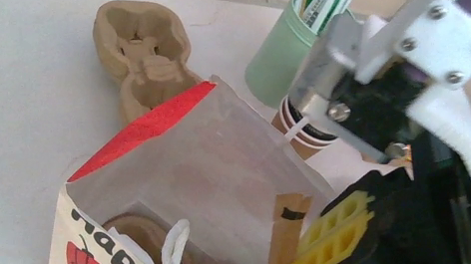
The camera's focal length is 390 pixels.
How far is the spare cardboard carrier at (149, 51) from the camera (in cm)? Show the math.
Actual span ≈ 10.8 cm
Opposite edges: (105, 67), (187, 38)
Apparent span = sqrt((187 - 105)^2 + (67 - 38)^2) = 87 px
Distance from the camera = focal length * actual span / apparent span = 390 * 10.8 / 87 = 48.4 cm
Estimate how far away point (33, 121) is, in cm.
44.3
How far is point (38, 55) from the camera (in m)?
0.487
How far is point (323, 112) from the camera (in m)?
0.116
